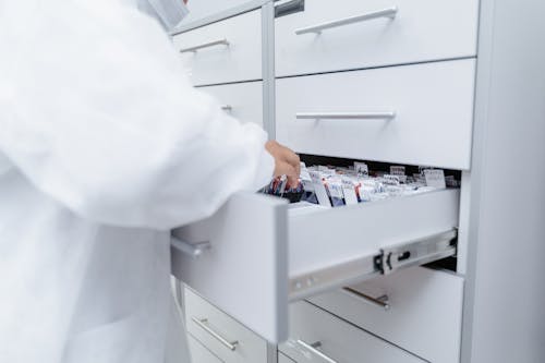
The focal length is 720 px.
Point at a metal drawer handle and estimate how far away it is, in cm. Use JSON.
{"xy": [350, 21], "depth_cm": 144.4}
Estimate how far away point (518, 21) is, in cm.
134.5
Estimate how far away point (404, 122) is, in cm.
141.8
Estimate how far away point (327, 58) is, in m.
1.58
